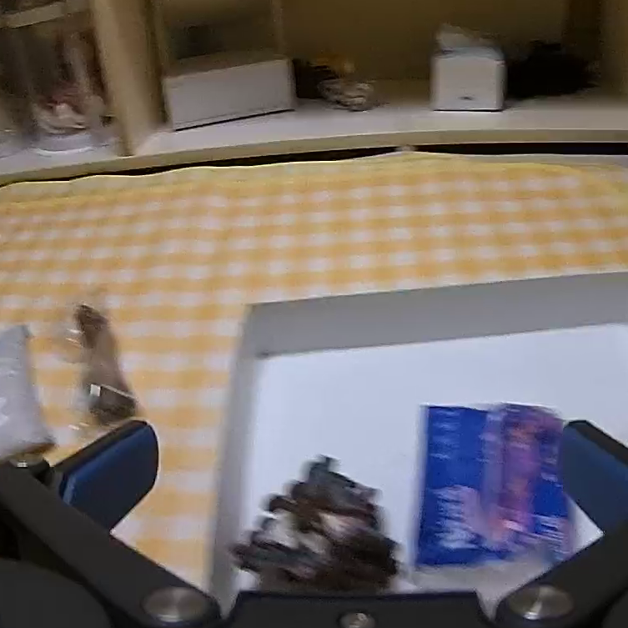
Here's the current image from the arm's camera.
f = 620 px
If you ran np.flipud on the photo, which side would the white box at (217, 86) appear on, left or right? Left
If the camera turned toward the grey pouch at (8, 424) and badly overshot, from which edge of the view would the grey pouch leave, right or left? Right
